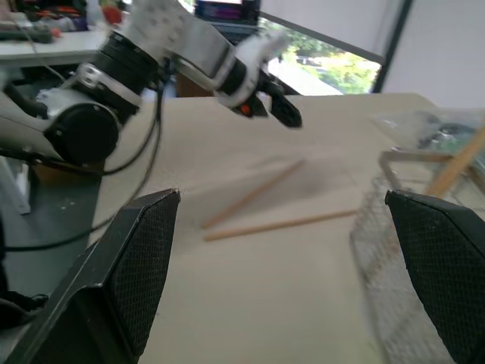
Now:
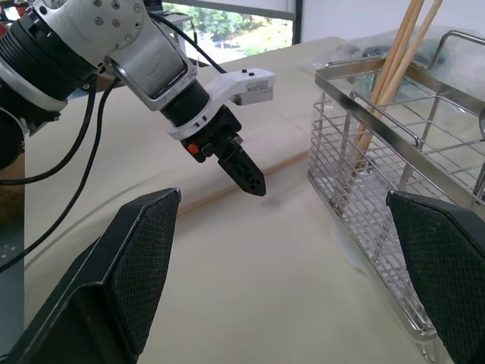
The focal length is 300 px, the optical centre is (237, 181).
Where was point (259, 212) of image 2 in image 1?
[293, 258]
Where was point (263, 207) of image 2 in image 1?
[298, 254]
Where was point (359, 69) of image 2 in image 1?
[422, 159]
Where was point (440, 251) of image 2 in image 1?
on the gripper
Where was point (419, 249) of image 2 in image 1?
on the gripper
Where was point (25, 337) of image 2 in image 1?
on the gripper
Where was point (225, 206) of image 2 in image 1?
[264, 242]
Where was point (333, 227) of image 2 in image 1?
[358, 295]
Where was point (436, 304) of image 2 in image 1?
on the gripper
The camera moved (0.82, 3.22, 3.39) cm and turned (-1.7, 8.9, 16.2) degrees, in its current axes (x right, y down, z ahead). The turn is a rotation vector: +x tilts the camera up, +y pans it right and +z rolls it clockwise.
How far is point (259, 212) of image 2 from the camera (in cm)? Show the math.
In image 1: (293, 258)
Lens distortion: small
Without the rotation = (293, 258) rotated by (1.7, -8.9, -16.2) degrees = (264, 235)
Shift in y = 235 - 212 = 23 px
Pixels from centre = 235 - 181 = 54 px
Depth = (focal length * move down - pixels from centre * move ahead) / shift = (300 * 3.22 - 54 * 3.39) / 23 = (966 - 183.06) / 23 = 782.94 / 23 = 34.0 cm
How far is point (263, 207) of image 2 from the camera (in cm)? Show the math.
In image 1: (298, 254)
Lens distortion: small
Without the rotation = (298, 254) rotated by (1.7, -8.9, -16.2) degrees = (267, 230)
Shift in y = 230 - 207 = 23 px
Pixels from centre = 230 - 181 = 49 px
Depth = (focal length * move down - pixels from centre * move ahead) / shift = (300 * 3.22 - 49 * 3.39) / 23 = (966 - 166.11) / 23 = 799.89 / 23 = 34.8 cm
